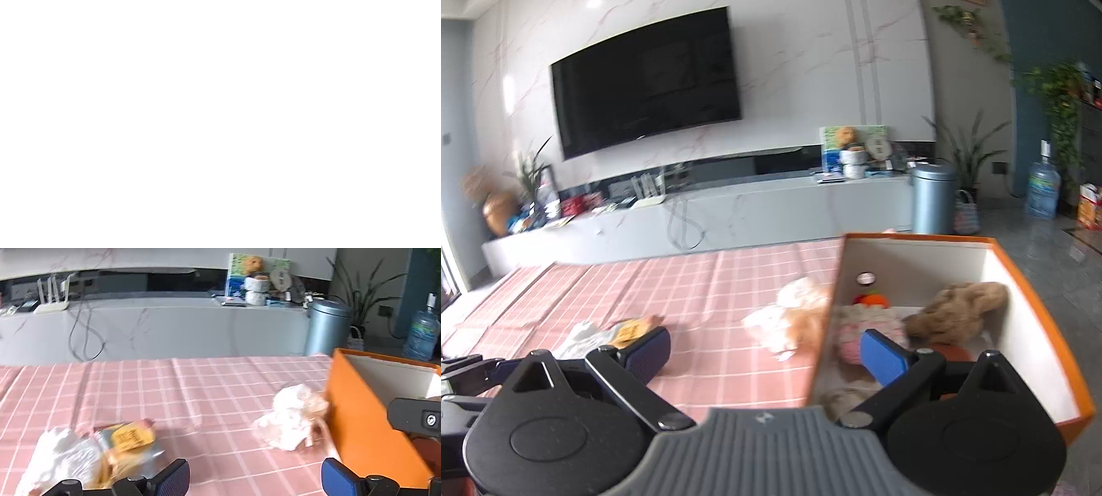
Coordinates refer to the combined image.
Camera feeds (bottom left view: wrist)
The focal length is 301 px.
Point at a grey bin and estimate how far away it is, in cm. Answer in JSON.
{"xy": [329, 327], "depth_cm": 161.7}
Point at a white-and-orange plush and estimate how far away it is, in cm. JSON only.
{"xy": [294, 420], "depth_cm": 37.7}
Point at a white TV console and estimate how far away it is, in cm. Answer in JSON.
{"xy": [157, 325], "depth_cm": 150.3}
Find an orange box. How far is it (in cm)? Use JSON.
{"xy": [367, 434], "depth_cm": 32.2}
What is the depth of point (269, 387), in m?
0.56
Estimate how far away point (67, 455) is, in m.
0.28
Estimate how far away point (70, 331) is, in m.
1.33
